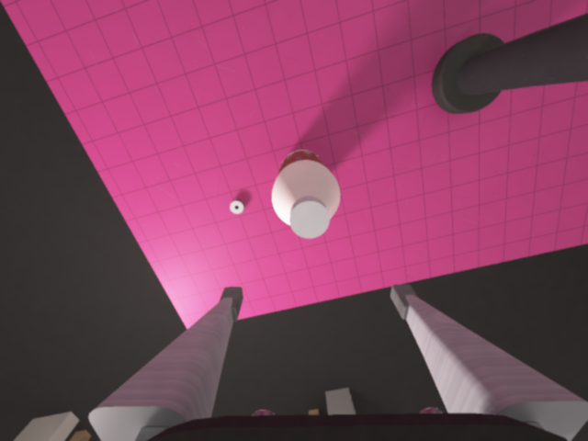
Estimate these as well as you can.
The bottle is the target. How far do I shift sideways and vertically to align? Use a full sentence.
Aligning the claw with the bottle in the end effector's frame takes 0.001 m to the left and 0.024 m up.
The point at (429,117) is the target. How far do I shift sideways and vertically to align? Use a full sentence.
Aligning the claw with the point at (429,117) in the end effector's frame takes 0.184 m to the right and 0.076 m up.
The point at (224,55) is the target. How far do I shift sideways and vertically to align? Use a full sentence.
Aligning the claw with the point at (224,55) in the end effector's frame takes 0.102 m to the left and 0.151 m up.
